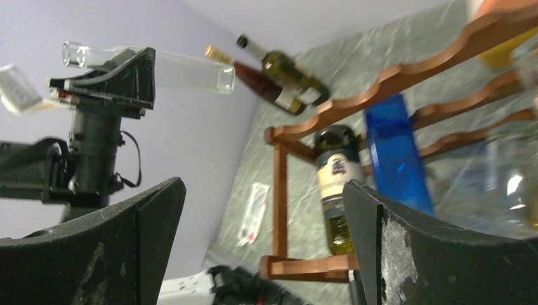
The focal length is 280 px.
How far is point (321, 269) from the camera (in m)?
0.325
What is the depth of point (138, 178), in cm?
80.1
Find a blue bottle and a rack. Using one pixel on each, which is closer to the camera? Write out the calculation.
Blue bottle: at (398, 168), depth ~ 35.0 cm
Rack: at (497, 27), depth ~ 26.2 cm
Compare the depths: 26.2 < 35.0
Answer: rack
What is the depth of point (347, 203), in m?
0.140
